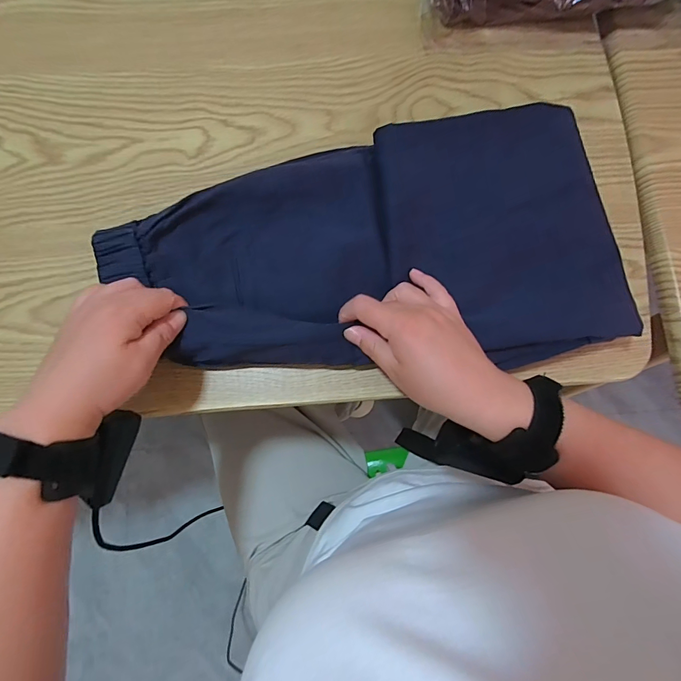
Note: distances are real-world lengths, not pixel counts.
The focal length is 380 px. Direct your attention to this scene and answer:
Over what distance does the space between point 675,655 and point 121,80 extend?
0.59 metres

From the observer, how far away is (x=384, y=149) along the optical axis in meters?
0.35

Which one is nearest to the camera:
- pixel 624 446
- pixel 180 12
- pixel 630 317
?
pixel 624 446

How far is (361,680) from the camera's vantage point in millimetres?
161

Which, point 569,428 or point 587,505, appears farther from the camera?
point 569,428

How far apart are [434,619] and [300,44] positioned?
1.674 feet

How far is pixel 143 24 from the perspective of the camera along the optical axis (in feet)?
1.37

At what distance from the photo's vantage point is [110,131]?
39.1 centimetres

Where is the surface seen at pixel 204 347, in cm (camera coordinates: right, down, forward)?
(-10.9, 0.6, 30.8)

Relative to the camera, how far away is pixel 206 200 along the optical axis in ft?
1.11

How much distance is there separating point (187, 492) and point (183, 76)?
0.96 metres

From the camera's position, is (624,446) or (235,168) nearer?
(624,446)

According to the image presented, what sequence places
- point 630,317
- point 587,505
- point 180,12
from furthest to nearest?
point 180,12, point 630,317, point 587,505

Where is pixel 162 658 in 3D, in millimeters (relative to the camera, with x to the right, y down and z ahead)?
(-448, 800, 969)

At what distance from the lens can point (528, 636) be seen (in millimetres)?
161

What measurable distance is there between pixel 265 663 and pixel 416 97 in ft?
1.54

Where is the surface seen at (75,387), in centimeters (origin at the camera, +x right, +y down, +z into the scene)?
(-16.5, 2.9, 24.0)

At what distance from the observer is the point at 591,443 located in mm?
255

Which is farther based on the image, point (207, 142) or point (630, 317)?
point (207, 142)

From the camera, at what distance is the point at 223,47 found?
1.350ft

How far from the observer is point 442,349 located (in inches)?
10.65

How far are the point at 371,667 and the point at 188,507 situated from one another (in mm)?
987

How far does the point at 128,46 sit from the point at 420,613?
1.853 ft
